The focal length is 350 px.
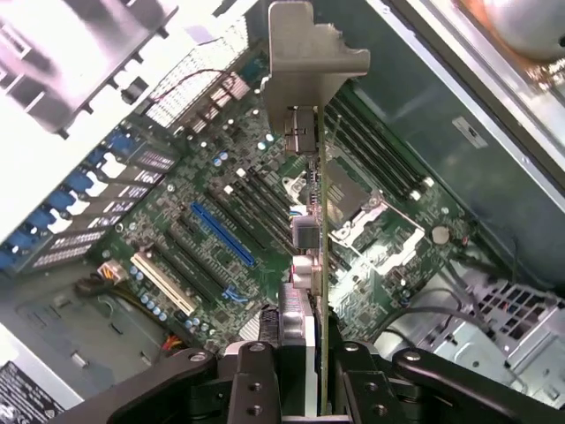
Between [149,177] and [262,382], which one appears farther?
[149,177]

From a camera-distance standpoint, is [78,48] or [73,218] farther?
[78,48]

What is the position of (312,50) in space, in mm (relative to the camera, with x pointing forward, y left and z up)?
(93, -8, 44)

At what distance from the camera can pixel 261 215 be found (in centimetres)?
37.5

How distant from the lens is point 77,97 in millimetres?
381

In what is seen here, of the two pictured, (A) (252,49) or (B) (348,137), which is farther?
(B) (348,137)

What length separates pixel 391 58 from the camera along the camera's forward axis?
0.26 meters

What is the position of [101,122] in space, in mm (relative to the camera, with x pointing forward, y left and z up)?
(221, 115, 60)

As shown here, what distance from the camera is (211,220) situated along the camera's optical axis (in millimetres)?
367

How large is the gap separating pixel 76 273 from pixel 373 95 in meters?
0.34

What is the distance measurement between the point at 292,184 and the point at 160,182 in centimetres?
14.3

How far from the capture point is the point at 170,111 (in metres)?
0.31

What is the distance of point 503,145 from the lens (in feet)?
0.76

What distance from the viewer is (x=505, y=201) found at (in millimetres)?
297

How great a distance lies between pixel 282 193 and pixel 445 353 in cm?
21.6

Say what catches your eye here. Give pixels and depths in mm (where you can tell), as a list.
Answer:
- motherboard (203, 177): 374 mm
- gpu (305, 234)

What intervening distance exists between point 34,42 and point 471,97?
1.434 ft

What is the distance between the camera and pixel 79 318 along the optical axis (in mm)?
292
